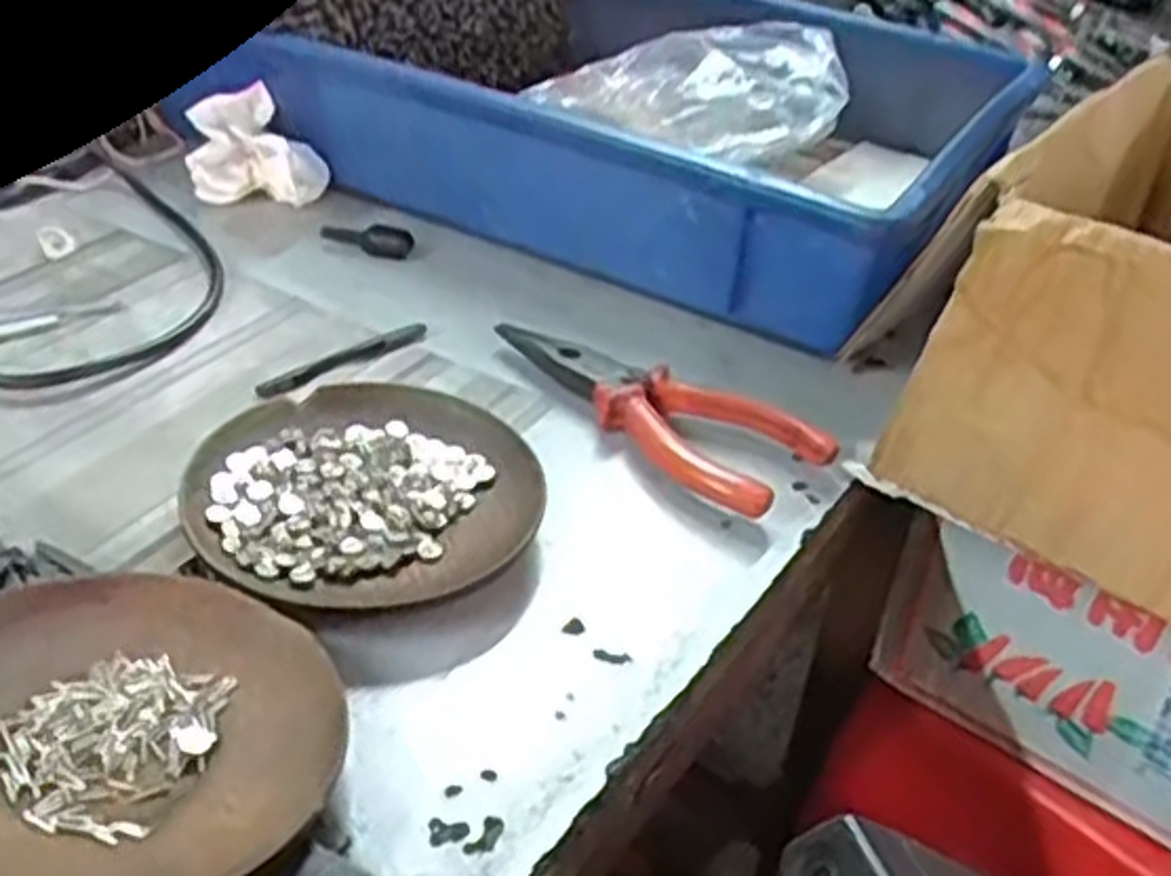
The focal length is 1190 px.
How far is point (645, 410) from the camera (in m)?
0.453
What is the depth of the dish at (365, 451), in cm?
40.0
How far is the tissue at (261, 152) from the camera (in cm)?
58.7
